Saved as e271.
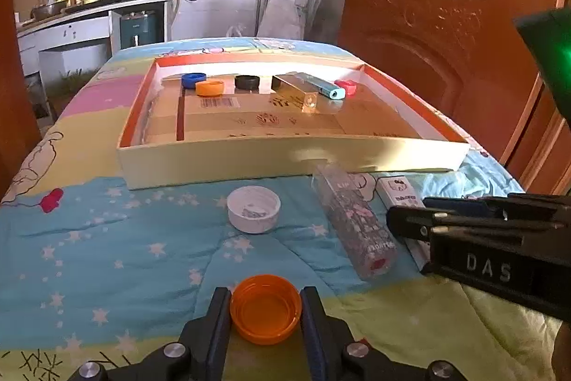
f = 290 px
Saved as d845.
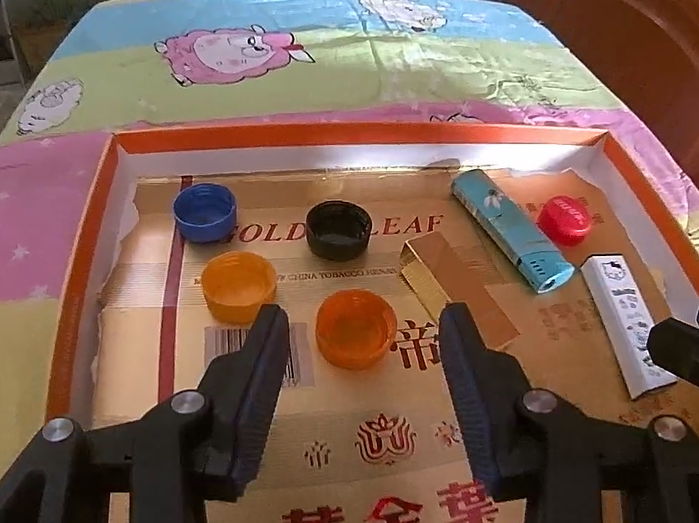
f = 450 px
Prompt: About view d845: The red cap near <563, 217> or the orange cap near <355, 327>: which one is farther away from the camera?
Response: red cap

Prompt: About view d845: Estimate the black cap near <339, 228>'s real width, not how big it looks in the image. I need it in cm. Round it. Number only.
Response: 3

